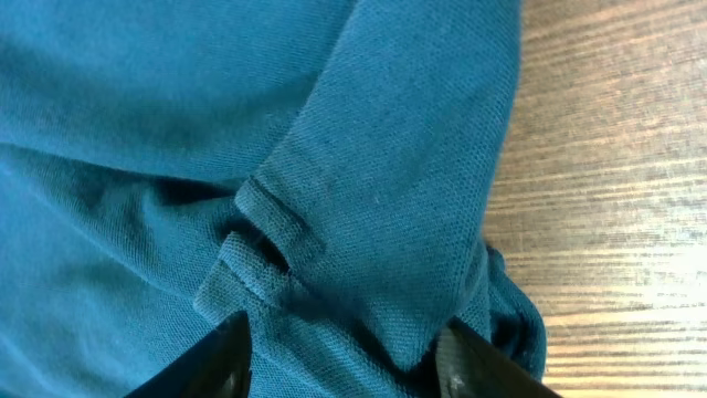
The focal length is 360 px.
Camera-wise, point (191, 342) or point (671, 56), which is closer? Point (671, 56)
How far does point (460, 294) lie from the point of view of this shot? 96 mm
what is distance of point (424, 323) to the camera 98 mm
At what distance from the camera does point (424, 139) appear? 98 mm
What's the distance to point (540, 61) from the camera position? 104 mm
